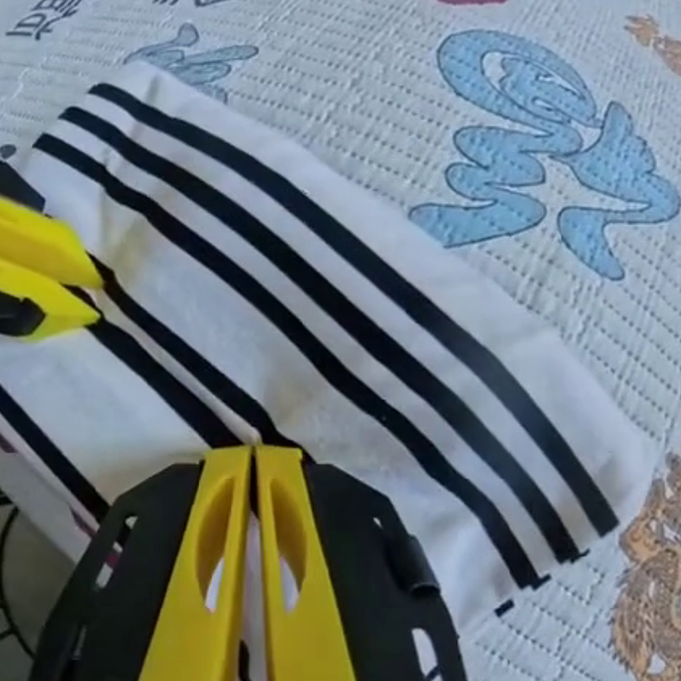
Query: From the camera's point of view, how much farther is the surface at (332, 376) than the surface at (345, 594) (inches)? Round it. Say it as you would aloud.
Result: five inches
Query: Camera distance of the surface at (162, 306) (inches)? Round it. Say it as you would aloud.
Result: eight inches
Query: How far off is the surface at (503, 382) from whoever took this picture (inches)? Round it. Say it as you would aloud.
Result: seven inches
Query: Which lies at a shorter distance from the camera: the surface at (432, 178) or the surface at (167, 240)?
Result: the surface at (167, 240)
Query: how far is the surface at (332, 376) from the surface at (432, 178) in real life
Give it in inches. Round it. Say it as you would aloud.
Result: five inches
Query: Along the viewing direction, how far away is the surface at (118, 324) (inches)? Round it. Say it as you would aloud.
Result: eight inches
